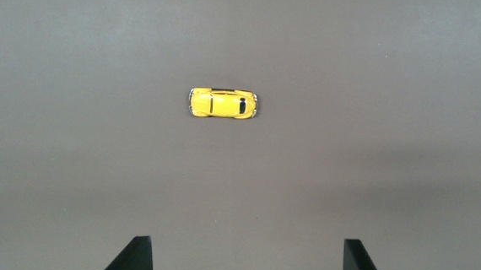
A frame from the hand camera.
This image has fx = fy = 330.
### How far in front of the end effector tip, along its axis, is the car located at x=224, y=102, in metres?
0.362

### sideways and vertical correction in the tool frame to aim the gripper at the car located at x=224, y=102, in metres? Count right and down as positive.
-0.062, -0.057

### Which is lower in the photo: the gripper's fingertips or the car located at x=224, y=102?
the gripper's fingertips

